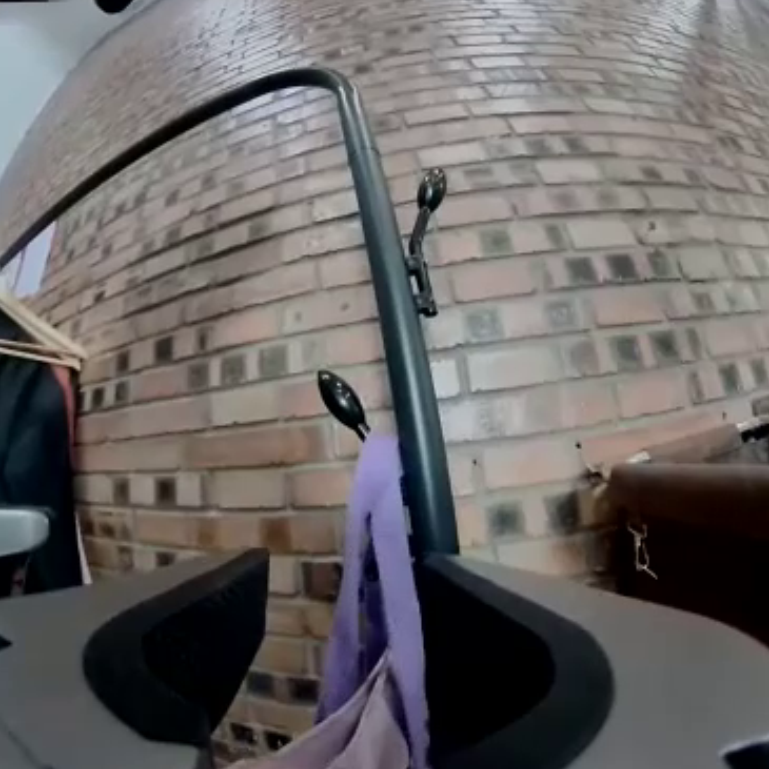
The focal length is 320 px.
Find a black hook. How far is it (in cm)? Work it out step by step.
Pixel: (342, 405)
Edges: (316, 375), (369, 428)
Apparent span = √((369 − 316)² + (428 − 375)²) = 75 px
True span ≈ 4.5 cm
Depth = focal length × true span ÷ apparent span = 320 × 4.5 ÷ 75 = 19.2 cm
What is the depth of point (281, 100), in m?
0.577
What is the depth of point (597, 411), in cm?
33.9
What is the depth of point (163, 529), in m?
0.461
